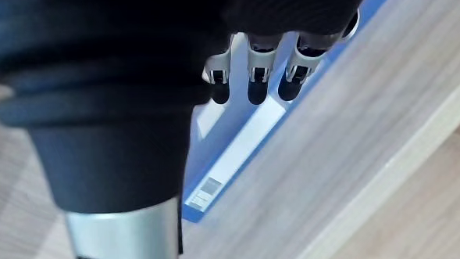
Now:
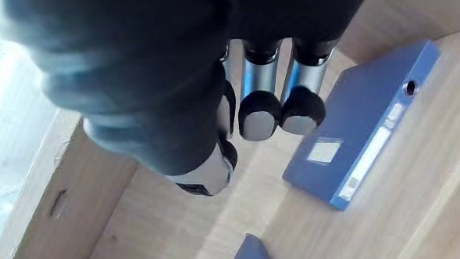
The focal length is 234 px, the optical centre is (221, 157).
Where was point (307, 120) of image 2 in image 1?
moved
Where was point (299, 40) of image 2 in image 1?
on the gripper
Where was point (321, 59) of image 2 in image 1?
on the gripper
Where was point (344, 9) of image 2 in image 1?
on the gripper
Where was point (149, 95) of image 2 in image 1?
on the gripper
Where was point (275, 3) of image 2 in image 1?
on the gripper
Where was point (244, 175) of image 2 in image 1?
hidden
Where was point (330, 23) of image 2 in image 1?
on the gripper
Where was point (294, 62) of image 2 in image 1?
on the gripper
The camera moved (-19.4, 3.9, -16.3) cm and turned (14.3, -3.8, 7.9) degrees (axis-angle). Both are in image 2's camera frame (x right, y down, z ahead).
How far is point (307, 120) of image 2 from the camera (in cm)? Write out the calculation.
Match in image 1: it moved, so can't triangulate
Estimated depth ≈ 12.4 cm
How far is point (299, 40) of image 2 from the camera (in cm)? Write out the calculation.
Match in image 1: it moves with the camera, so can't triangulate
Estimated depth ≈ 11.8 cm
